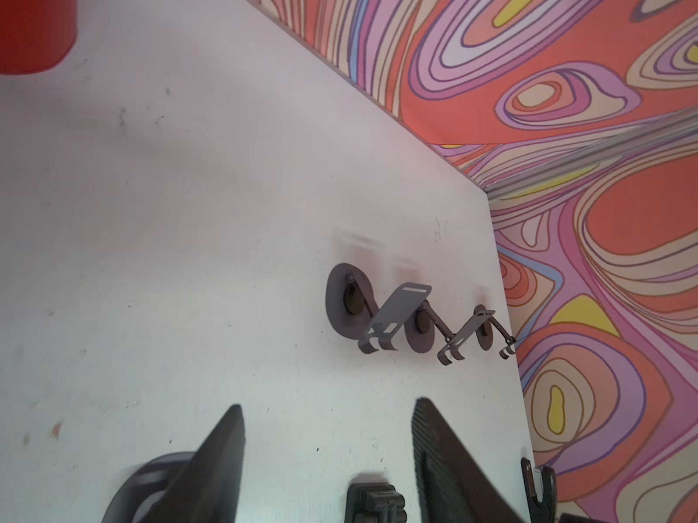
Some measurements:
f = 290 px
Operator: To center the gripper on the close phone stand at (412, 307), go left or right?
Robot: right
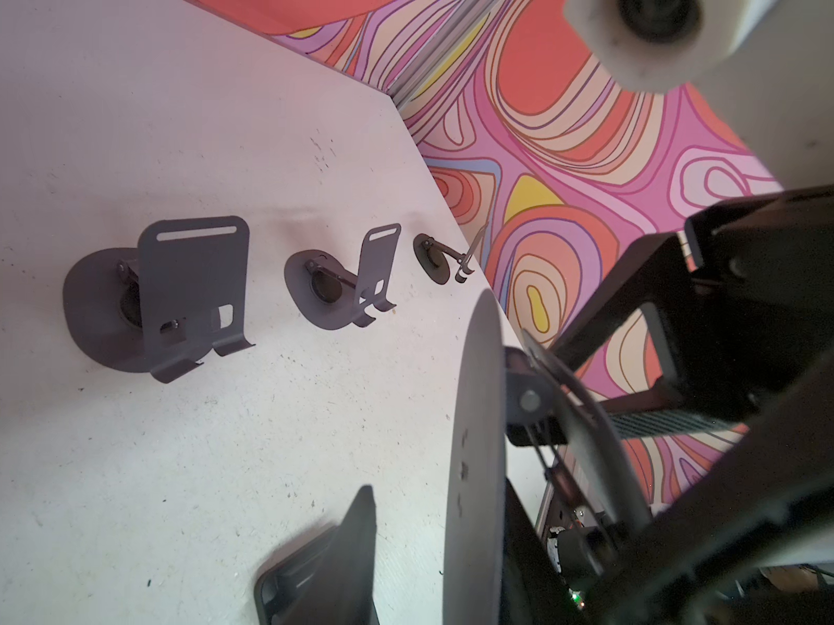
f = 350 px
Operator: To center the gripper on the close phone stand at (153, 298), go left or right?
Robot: left
